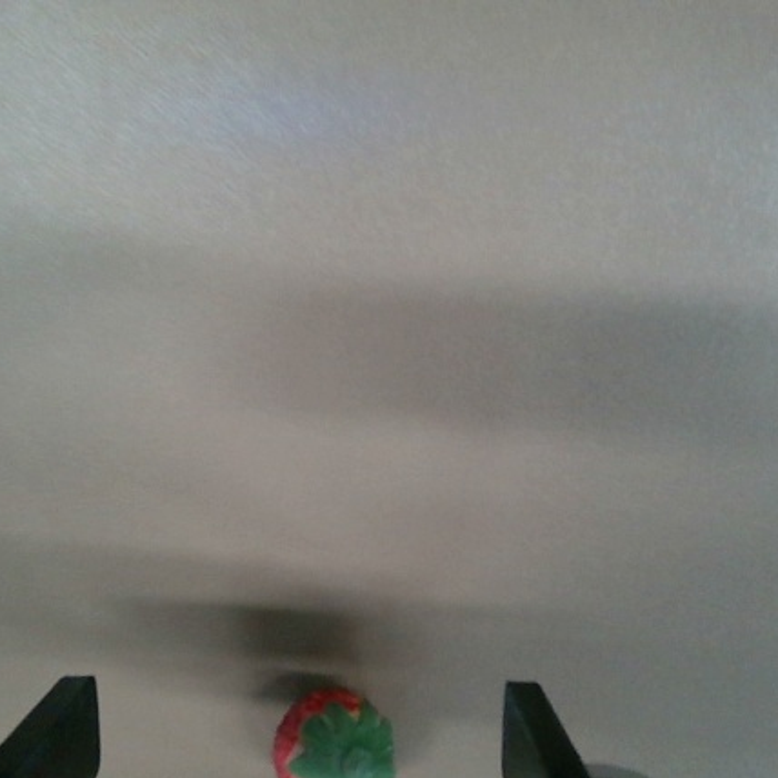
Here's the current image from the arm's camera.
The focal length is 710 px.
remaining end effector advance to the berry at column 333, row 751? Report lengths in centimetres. 0.8 centimetres
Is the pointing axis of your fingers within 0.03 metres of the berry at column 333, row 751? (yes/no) yes
